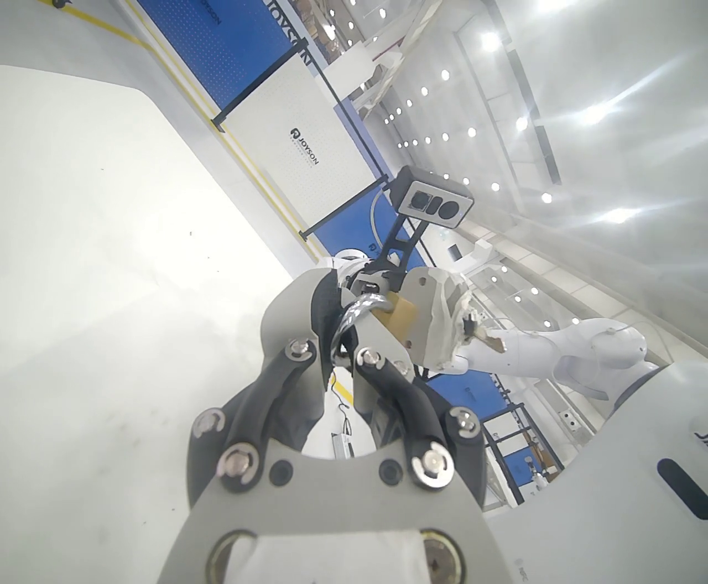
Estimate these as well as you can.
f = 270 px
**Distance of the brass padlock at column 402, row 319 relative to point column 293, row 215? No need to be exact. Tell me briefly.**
roughly 3.1 m

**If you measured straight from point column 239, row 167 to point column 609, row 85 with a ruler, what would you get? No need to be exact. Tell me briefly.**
Around 5.9 m, point to point.

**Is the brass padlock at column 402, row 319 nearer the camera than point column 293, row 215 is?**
Yes

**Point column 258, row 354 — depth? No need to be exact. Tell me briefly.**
Approximately 0.4 m.

